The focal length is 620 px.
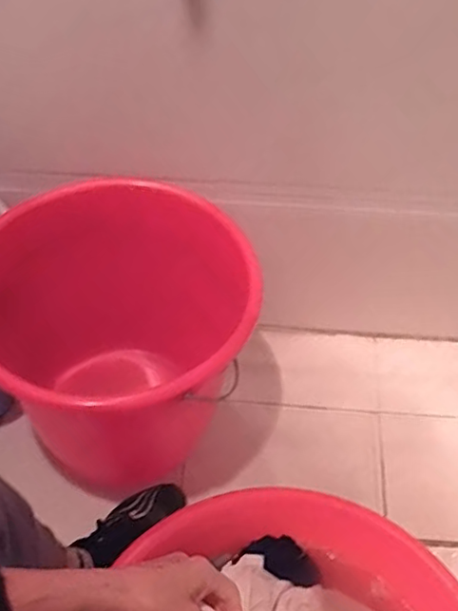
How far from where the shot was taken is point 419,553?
731 mm

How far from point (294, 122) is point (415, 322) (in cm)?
40.7

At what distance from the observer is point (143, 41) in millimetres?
773

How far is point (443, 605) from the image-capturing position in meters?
0.707

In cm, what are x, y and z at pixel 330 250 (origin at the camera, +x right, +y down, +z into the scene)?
(15.3, -7.7, 99.7)

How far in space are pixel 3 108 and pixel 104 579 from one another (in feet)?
2.149

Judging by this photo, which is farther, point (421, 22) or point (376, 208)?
point (376, 208)

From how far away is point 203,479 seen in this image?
2.999 feet

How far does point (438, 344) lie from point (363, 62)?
0.489 m

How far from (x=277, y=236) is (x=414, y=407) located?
0.356 meters

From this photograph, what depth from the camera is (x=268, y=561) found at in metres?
0.755

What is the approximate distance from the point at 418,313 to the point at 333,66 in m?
0.428

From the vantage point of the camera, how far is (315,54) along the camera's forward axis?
0.812m

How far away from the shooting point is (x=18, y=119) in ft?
2.796

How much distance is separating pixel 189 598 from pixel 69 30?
0.628 meters

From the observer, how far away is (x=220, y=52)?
80.2cm

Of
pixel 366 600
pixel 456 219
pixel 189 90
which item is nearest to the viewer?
pixel 366 600

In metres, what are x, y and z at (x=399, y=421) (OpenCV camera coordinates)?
(0.276, 0.192, 1.009)

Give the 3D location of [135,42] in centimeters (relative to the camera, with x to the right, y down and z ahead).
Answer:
(-10.9, -29.1, 77.1)

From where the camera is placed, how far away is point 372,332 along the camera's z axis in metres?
1.103

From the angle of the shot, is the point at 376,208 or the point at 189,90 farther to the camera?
the point at 376,208

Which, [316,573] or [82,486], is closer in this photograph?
[316,573]

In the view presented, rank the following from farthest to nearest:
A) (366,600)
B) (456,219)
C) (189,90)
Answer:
(456,219), (189,90), (366,600)
